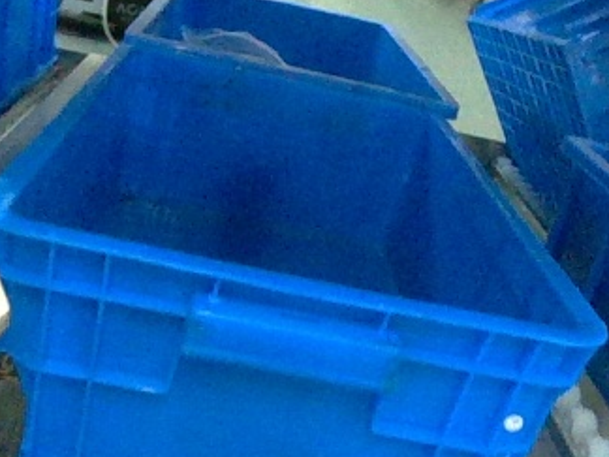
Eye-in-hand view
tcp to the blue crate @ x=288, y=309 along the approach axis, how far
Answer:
21.7 centimeters more.
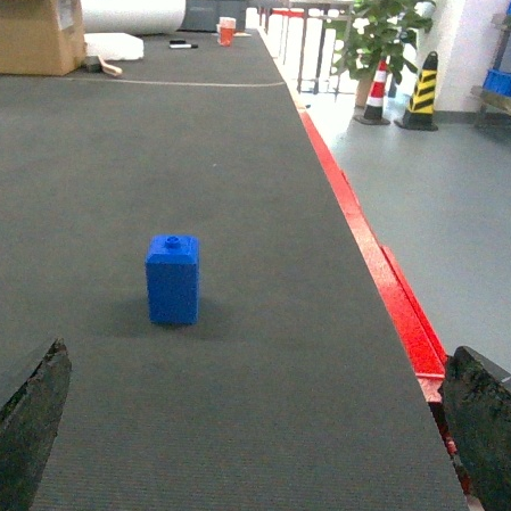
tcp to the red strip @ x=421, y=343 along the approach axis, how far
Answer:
25.6 centimeters more.
